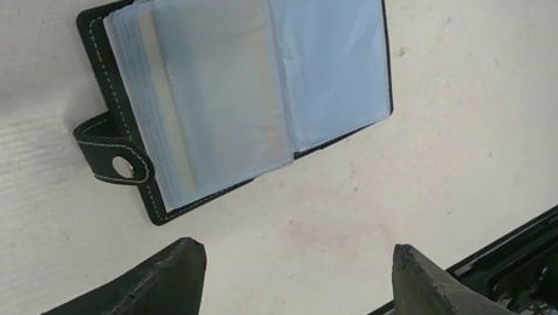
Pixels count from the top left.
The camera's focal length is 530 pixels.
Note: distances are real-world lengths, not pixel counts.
Question: How far is point <426, 229> away from point <525, 12>? No need to be exact.
Answer: around 18 cm

Question: closer to camera: point <426, 229> or point <58, 155>?
Answer: point <58, 155>

Question: What is the depth value of point <383, 106>? No need to be exact.
Answer: around 30 cm

Question: camera to point <517, 150> longer than camera to point <427, 0>? Yes or no?
Answer: yes

